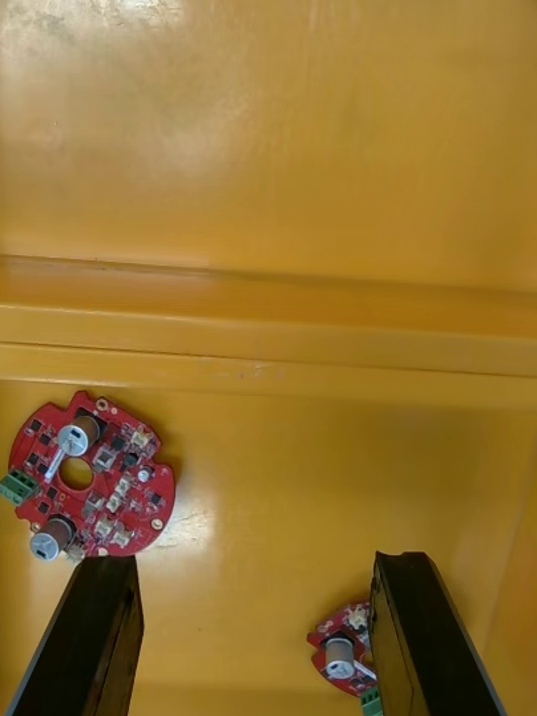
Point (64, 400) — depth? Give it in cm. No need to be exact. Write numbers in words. Twenty-seven centimetres
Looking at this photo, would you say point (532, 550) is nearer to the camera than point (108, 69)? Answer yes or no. No
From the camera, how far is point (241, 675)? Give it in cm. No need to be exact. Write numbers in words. Thirty-four centimetres
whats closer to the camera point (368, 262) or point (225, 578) Point (368, 262)
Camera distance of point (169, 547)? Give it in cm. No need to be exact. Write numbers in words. Thirty centimetres
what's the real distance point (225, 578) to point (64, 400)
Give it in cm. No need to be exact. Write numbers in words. Fourteen centimetres
